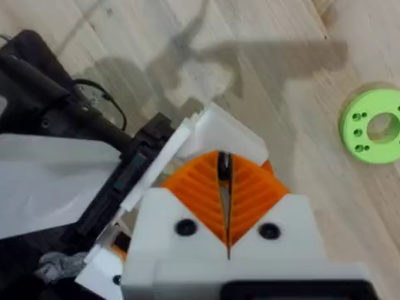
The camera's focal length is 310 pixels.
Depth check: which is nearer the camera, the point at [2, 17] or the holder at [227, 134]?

holder at [227, 134]

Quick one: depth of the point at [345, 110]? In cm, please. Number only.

35.0

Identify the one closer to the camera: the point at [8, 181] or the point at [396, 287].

point at [8, 181]

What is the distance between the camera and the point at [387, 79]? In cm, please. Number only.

34.0

